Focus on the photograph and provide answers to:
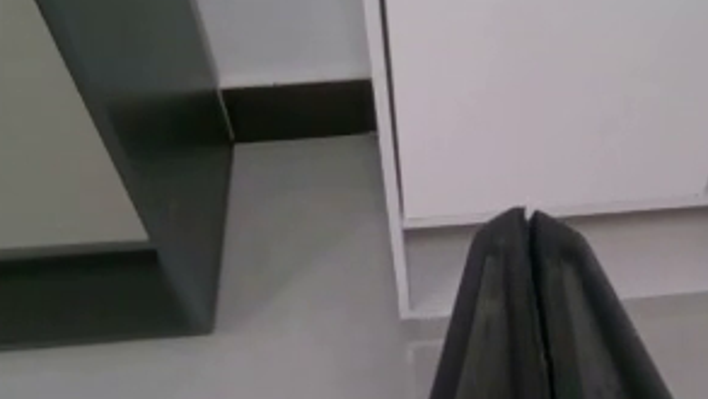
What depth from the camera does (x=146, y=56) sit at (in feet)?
1.940

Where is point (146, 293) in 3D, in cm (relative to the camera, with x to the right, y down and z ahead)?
(-16.8, 7.9, 67.1)

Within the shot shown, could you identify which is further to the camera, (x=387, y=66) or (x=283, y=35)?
(x=283, y=35)

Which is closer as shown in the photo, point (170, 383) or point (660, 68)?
point (660, 68)

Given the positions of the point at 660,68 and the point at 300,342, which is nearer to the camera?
the point at 660,68

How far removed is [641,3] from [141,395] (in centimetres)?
47.2

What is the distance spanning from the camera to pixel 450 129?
51.4 centimetres

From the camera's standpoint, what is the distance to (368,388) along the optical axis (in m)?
0.626

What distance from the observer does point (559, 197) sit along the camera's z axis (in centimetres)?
56.1

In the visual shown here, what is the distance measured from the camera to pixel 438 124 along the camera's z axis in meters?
0.510

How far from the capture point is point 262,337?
0.667 meters

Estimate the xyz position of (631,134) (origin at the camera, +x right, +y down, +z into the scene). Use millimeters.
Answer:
(189, -45, 519)

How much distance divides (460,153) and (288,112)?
1.020 ft

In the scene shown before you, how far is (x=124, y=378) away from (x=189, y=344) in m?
0.056

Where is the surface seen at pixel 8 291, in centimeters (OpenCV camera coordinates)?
(-28.2, 7.8, 68.9)

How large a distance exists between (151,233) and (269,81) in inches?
9.91

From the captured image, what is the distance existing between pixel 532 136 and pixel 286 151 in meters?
0.342

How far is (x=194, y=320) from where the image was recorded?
0.649 metres

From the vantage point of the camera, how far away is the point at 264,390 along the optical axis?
634mm

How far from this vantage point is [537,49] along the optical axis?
470 mm

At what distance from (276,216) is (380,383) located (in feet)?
0.668
